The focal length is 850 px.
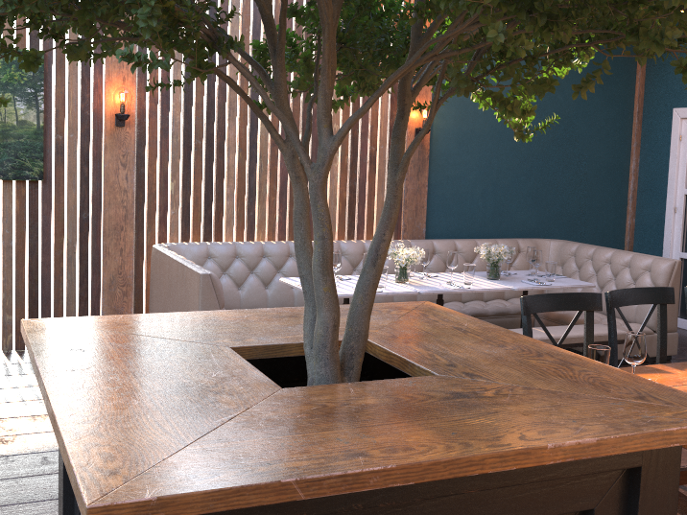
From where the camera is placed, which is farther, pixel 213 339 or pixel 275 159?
pixel 275 159

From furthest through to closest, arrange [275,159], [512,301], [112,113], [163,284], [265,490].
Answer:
[512,301] → [275,159] → [112,113] → [163,284] → [265,490]

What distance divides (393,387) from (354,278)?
13.7 ft

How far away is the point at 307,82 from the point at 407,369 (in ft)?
4.20

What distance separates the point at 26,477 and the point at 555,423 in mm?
3008

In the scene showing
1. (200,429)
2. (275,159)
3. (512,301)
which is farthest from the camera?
(512,301)

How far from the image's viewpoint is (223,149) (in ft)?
23.5

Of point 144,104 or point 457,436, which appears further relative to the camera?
point 144,104

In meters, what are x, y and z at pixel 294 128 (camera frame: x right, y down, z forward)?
(-0.16, -0.42, 2.78)

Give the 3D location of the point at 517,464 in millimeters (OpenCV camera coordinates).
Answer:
(410, 487, 2027)

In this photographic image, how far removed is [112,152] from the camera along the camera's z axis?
6.77 metres

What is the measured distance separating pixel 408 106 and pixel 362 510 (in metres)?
1.35

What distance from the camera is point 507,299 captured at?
8194 millimetres

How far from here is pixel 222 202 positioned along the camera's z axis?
722 centimetres

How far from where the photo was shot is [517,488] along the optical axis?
2252 mm

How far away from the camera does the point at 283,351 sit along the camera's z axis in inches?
118

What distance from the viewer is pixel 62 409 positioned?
2.16 meters

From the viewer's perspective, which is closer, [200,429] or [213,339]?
[200,429]

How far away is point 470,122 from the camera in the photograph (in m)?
8.19

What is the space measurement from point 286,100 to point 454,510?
54.5 inches

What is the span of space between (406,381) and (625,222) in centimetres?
720

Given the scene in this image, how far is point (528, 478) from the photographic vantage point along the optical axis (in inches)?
87.0

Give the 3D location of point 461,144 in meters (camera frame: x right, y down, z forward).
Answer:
(1.14, -1.09, 8.18)
